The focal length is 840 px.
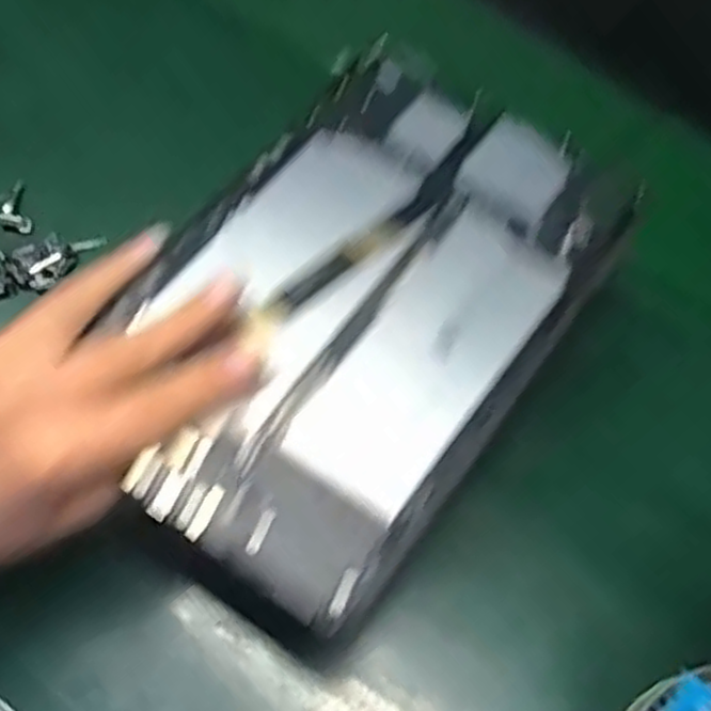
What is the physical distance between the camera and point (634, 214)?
1.211ft

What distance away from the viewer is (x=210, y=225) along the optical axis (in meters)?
0.365

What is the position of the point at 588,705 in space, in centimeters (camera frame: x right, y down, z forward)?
(11.0, 16.5, 37.9)

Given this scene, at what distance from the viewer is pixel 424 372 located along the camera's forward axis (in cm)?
32.9

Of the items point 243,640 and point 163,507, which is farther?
point 243,640

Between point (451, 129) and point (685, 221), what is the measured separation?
18.2cm

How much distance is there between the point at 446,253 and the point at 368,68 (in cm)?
11.2

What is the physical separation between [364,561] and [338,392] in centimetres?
6.8

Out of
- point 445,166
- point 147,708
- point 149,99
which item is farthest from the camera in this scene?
point 149,99

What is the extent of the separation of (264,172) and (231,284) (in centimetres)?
7.0

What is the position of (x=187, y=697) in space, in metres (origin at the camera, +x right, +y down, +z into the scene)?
(-0.075, 0.153, 0.355)

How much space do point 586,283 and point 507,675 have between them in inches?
7.17

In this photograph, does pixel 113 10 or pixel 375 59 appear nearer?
pixel 375 59

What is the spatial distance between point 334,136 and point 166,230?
0.089m

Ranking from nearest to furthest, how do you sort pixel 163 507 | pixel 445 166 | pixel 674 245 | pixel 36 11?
pixel 163 507 < pixel 445 166 < pixel 674 245 < pixel 36 11

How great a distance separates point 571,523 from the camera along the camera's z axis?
42.0cm

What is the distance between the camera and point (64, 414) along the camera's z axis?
0.295 metres

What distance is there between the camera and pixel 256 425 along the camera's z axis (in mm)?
311

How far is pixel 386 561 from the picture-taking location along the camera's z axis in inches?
11.44

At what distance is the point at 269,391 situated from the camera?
319 millimetres

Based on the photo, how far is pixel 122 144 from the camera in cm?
63.7

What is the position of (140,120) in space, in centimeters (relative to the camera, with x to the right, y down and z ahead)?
(-15.8, -16.9, 63.8)

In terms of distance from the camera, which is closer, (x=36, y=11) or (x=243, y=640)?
(x=243, y=640)
